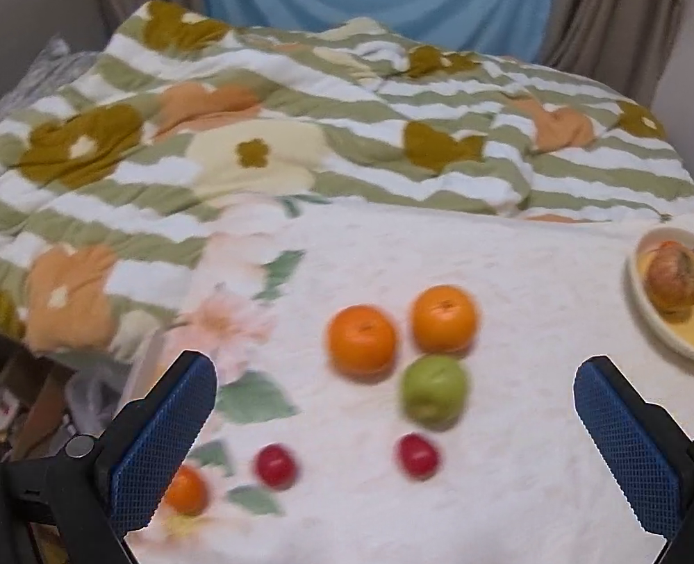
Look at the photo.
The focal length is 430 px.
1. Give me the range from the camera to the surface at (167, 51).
926 mm
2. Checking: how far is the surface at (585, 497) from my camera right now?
272 mm
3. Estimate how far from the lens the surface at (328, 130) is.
821 mm
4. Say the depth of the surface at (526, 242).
445 mm
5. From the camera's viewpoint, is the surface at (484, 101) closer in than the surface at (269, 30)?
yes
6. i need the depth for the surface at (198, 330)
373 mm
